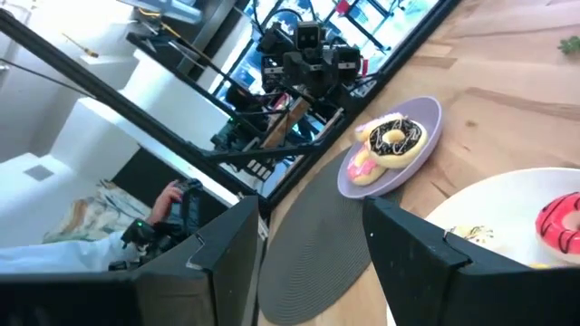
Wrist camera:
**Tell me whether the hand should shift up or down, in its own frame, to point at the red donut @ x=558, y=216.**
Shift down.

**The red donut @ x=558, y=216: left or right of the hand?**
Right, as far as I can tell.

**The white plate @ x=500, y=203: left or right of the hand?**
Right, as far as I can tell.

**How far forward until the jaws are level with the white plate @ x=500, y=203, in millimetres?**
It's 130 mm.

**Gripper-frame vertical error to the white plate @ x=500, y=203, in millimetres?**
You'd move 67 mm down.

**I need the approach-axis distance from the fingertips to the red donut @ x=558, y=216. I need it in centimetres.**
The red donut @ x=558, y=216: 8 cm.

